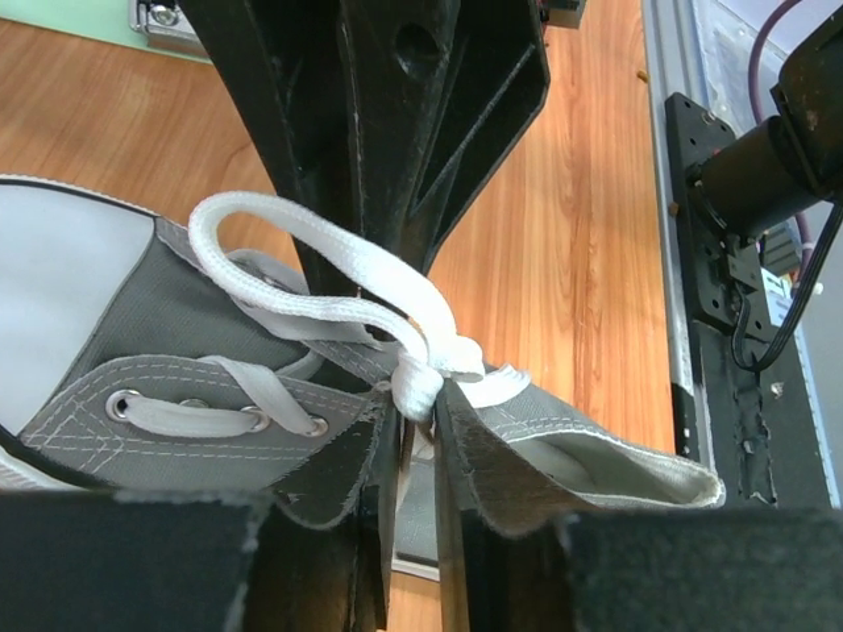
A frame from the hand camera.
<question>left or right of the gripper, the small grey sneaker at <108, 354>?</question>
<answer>The lateral correction needed for the small grey sneaker at <108, 354> is to the left.</answer>
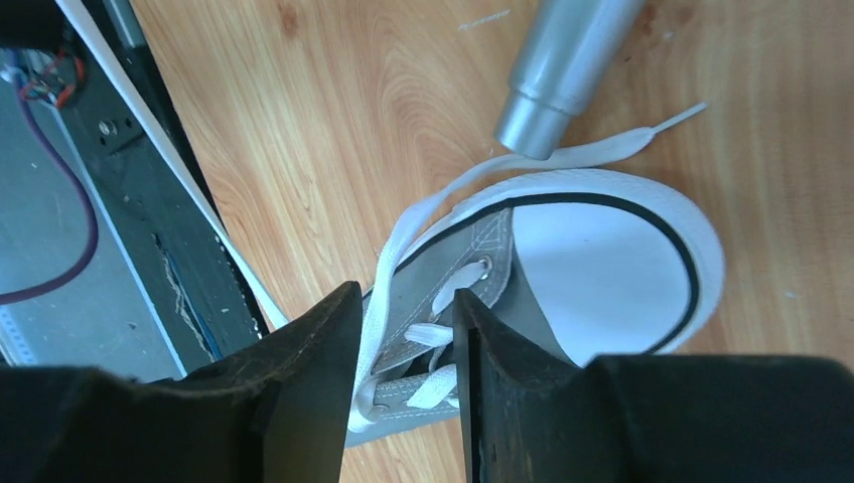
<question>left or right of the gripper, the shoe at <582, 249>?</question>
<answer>The lateral correction needed for the shoe at <582, 249> is to the right.</answer>
